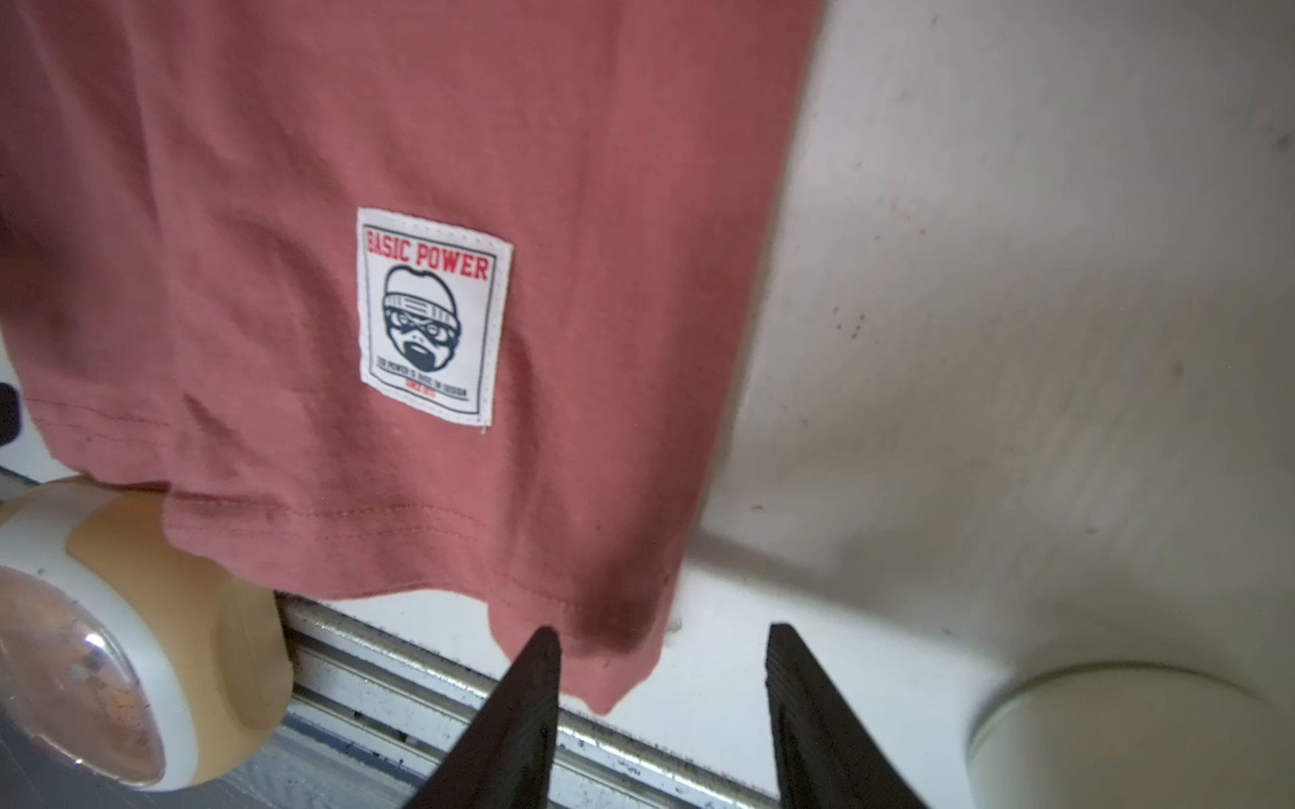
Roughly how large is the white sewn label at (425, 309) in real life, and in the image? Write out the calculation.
Physical size ~ 4.3 cm
Edge pixels: (413, 406), (436, 222)
Apparent size = sqrt((436 - 413)**2 + (406 - 222)**2) = 185 px
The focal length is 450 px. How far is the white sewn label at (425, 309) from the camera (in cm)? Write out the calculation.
Depth = focal length * physical size / apparent size = 450 * 4.3 / 185 = 10.5 cm
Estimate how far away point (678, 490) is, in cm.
10.7
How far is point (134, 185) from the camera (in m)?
0.109
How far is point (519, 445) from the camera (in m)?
0.111
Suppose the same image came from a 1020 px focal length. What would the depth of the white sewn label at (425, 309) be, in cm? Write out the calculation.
Depth = focal length * physical size / apparent size = 1020 * 4.3 / 185 = 23.7 cm
